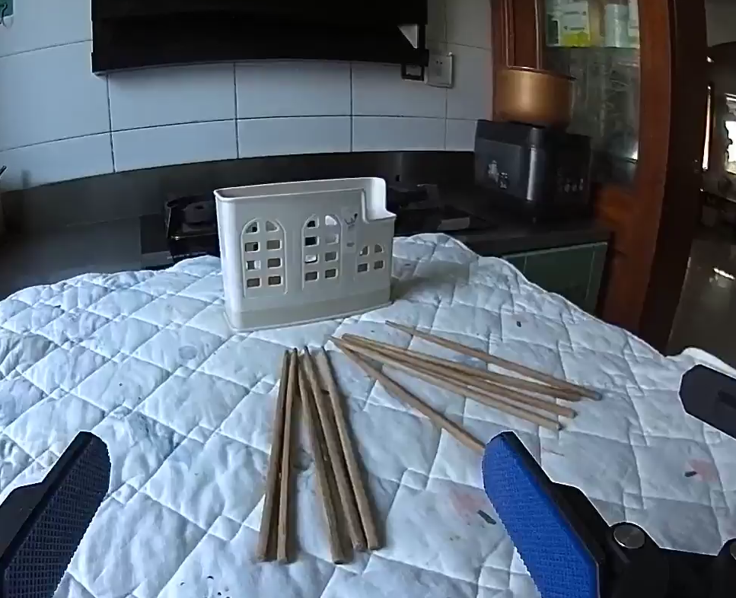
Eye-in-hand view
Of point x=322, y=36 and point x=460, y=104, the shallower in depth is point x=322, y=36.
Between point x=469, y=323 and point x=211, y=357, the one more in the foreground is point x=211, y=357.
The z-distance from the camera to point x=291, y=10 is 1.008 meters.
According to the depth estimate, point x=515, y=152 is 1.095 meters from the camera.
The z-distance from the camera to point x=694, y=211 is 1.099 meters.
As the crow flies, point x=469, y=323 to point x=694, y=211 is 1.055 meters.
